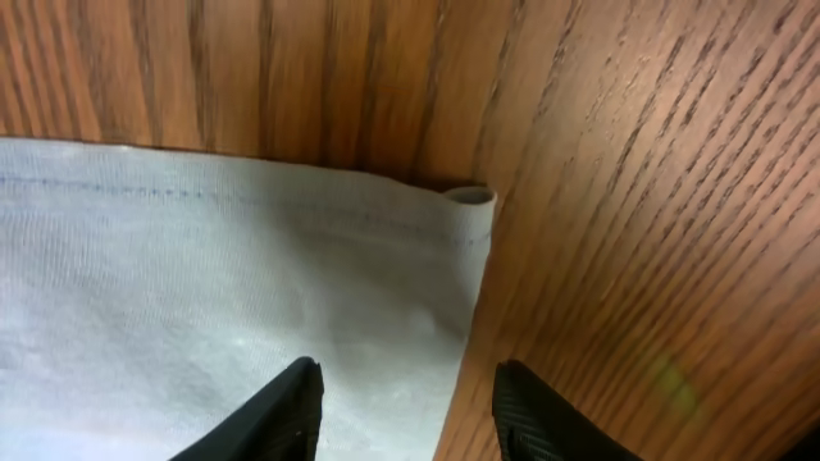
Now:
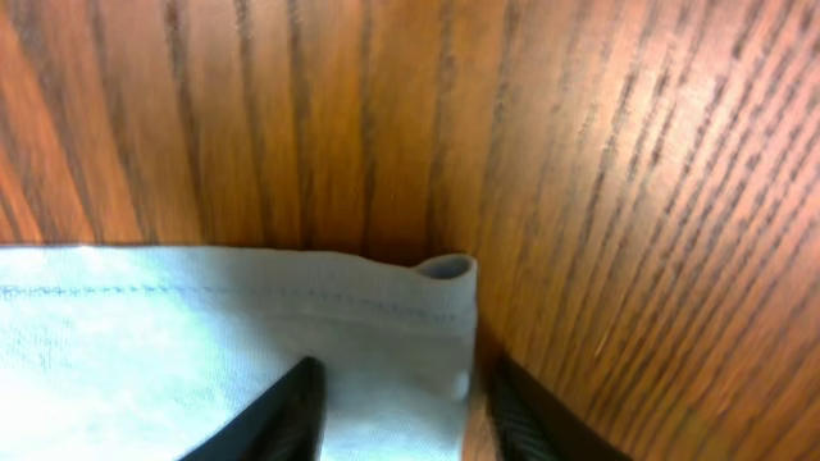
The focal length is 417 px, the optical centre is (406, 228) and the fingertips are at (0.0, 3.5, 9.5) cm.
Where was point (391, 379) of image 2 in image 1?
[404, 300]
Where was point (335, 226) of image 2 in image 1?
[386, 151]
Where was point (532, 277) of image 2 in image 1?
[558, 219]
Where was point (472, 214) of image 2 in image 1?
[515, 153]
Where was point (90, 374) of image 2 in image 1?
[118, 271]
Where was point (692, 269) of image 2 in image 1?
[699, 226]
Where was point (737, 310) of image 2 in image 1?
[730, 268]
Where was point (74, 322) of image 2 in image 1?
[110, 219]
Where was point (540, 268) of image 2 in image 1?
[567, 211]
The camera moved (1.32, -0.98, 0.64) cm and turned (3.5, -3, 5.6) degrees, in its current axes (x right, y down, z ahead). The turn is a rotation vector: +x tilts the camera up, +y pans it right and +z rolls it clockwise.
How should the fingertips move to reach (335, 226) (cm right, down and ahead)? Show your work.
Same point in image 1: (386, 151)
Lens distortion: small
Without the rotation = (386, 151) rotated by (-3.5, 3, -5.6) degrees = (402, 178)
Disparity in x = 402 - 335 = 67 px
Pixels from centre = 402 - 406 = -4 px
Depth = (focal length * move right - pixels from centre * move ahead) / disparity = (417 * 1.32 - (-4) * 0.64) / 67 = (550.44 - (-2.56)) / 67 = 553 / 67 = 8.3 cm
Right of the camera = (x - centre x) * depth / focal length = (335 - 406) * 8.3 / 417 = -1.4 cm
Down from the camera = (y - centre y) * depth / focal length = (226 - 228) * 8.3 / 417 = 0.0 cm
Offset = (right, down, depth) - fingertips = (-1.4, 0.0, 8.3) - (0.0, 3.5, 9.5) = (-1.4, -3.5, -1.2) cm
If I closed now, would that point be between the fingertips? no
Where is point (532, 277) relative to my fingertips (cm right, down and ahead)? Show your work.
Same point in image 1: (558, 219)
Lens distortion: small
Without the rotation = (558, 219) rotated by (-3.5, 3, -5.6) degrees = (583, 228)
Disparity in x = 583 - 532 = 51 px
Pixels from centre = 583 - 406 = 177 px
Depth = (focal length * move right - pixels from centre * move ahead) / disparity = (417 * 1.32 - 177 * 0.64) / 51 = (550.44 - 113.28) / 51 = 437.16 / 51 = 8.6 cm
Right of the camera = (x - centre x) * depth / focal length = (532 - 406) * 8.6 / 417 = 2.6 cm
Down from the camera = (y - centre y) * depth / focal length = (277 - 228) * 8.6 / 417 = 1.0 cm
Offset = (right, down, depth) - fingertips = (2.6, 1.0, 8.6) - (0.0, 3.5, 9.5) = (2.6, -2.5, -0.9) cm
If I closed now, would that point be between the fingertips? no
